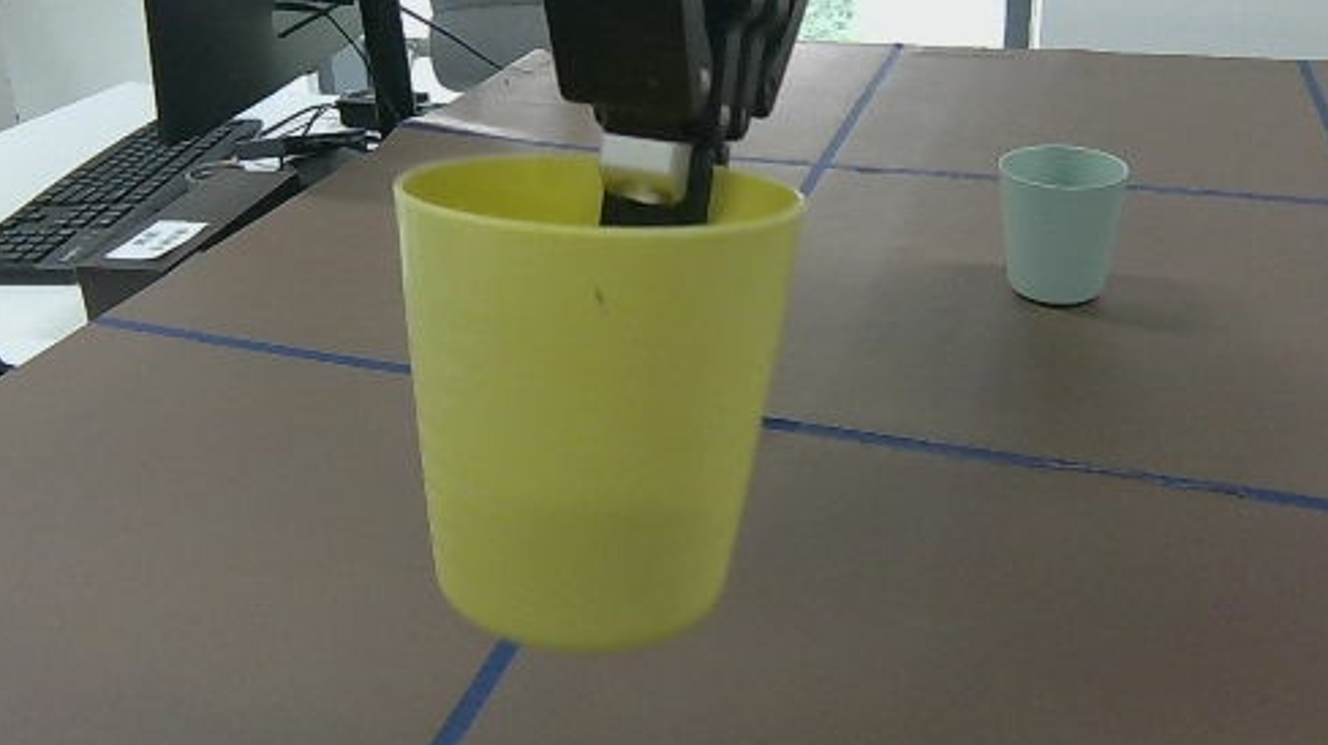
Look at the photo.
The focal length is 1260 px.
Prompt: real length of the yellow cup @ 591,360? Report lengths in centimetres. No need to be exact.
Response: roughly 10 centimetres

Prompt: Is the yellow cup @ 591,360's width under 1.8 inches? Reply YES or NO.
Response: NO

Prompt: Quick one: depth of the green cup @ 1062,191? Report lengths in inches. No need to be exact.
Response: roughly 30 inches

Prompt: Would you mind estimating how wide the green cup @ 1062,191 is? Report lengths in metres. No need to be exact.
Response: roughly 0.07 metres

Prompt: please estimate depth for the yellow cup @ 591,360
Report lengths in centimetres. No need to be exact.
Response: roughly 24 centimetres

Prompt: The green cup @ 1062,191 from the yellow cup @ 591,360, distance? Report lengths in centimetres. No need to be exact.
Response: roughly 59 centimetres

